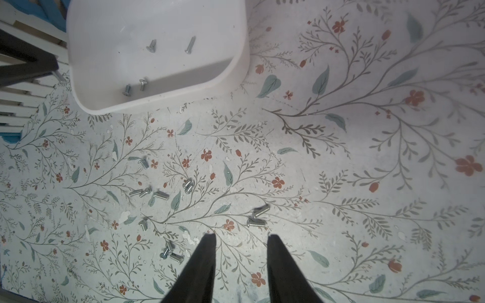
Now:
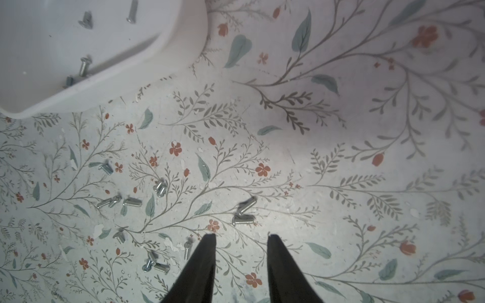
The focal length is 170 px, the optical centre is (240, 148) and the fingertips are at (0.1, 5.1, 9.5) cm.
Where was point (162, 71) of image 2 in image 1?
[210, 95]
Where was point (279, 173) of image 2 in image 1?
[291, 187]
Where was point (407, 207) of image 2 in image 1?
[396, 230]
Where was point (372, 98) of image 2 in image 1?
[372, 138]
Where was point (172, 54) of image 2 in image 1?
[223, 86]
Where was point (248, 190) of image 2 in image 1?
[263, 198]
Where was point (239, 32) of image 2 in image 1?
[272, 73]
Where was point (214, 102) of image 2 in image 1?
[244, 122]
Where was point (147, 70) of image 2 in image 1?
[202, 94]
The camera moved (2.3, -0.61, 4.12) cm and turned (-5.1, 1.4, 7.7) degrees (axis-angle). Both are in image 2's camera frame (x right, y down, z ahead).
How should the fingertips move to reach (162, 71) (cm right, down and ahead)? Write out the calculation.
In image 1: (210, 95)
Lens distortion: small
Corrected for the turn = (210, 95) rotated by (5.1, -1.4, -7.7) degrees = (197, 83)
Shift in x = 197 - 162 = 35 px
Pixels from centre = 197 - 240 = -43 px
Depth = (focal length * move right - pixels from centre * move ahead) / shift = (170 * 2.3 - (-43) * 4.12) / 35 = (391 - (-177.16)) / 35 = 568.16 / 35 = 16.2 cm
Right of the camera ~ -7.4 cm
Down from the camera ~ -6.8 cm
Offset = (right, down, depth) - fingertips = (-7.4, -6.8, 16.2) - (0.1, 5.1, 9.5) = (-7.5, -11.9, 6.7) cm
Between the fingers? no
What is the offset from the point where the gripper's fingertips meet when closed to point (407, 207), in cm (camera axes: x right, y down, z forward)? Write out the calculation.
In image 1: (396, 230)
Lens distortion: small, but non-square pixels can throw off triangulation
Depth ~ 14.9 cm
Right of the camera ~ 14.7 cm
Down from the camera ~ 4.9 cm
Offset = (right, down, depth) - fingertips = (14.7, 4.9, 14.9) - (0.1, 5.1, 9.5) = (14.6, -0.2, 5.4) cm
Between the fingers? no
